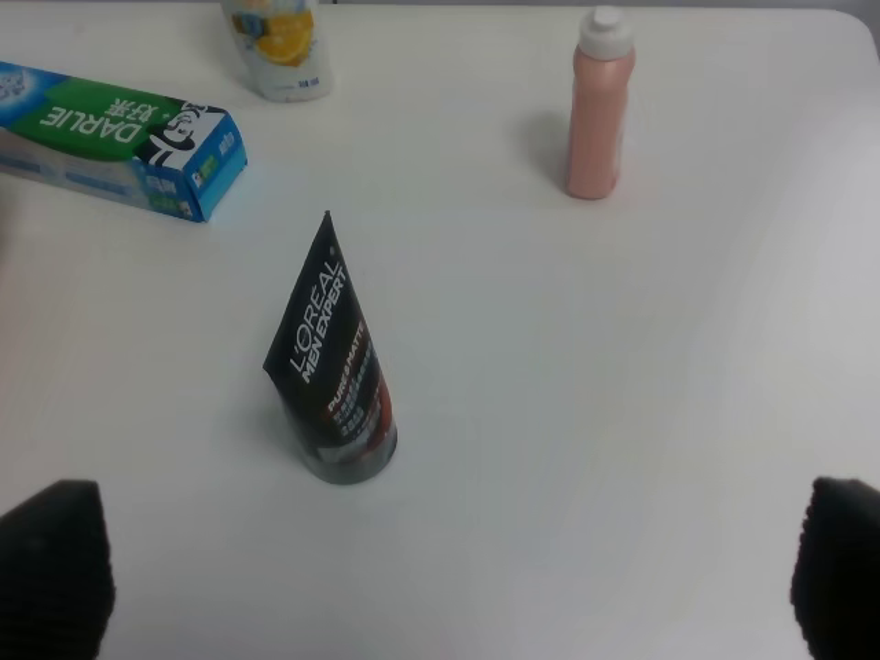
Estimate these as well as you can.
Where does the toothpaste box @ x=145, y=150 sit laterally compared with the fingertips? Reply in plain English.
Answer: The sideways correction needed to align the end effector with the toothpaste box is 173 mm to the left.
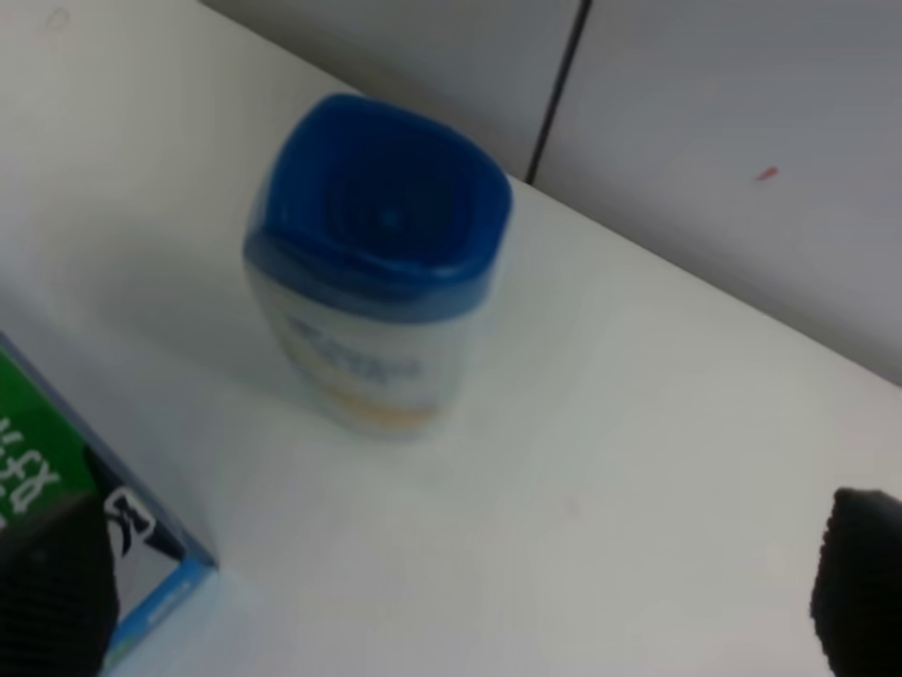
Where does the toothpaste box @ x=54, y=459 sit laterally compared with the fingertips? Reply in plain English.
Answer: The sideways correction needed to align the end effector with the toothpaste box is 116 mm to the left.
